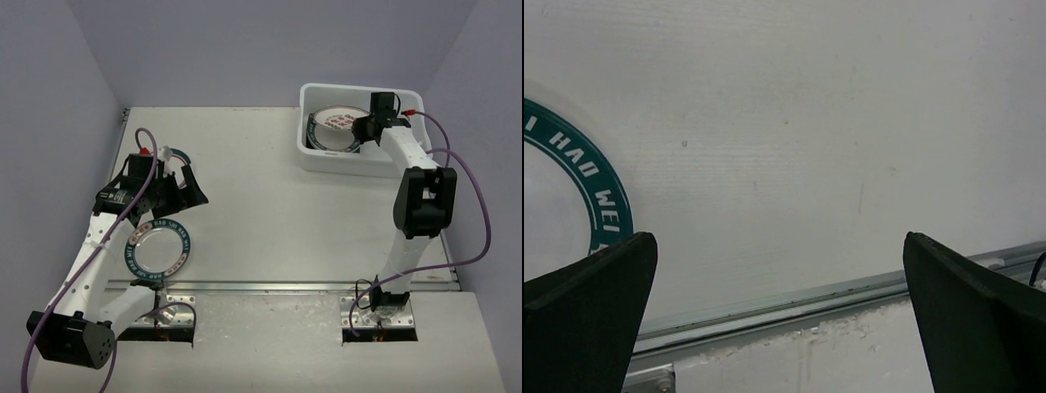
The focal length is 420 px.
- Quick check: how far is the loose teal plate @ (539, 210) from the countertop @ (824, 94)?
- around 0.231 m
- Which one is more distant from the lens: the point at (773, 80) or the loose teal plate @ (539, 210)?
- the point at (773, 80)
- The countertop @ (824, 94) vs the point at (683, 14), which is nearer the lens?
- the point at (683, 14)
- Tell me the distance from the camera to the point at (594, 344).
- around 0.105 m
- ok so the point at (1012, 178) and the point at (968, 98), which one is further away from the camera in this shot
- the point at (1012, 178)
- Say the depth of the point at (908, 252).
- around 0.143 m
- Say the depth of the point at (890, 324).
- around 0.464 m
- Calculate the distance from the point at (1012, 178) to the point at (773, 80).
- around 0.339 m
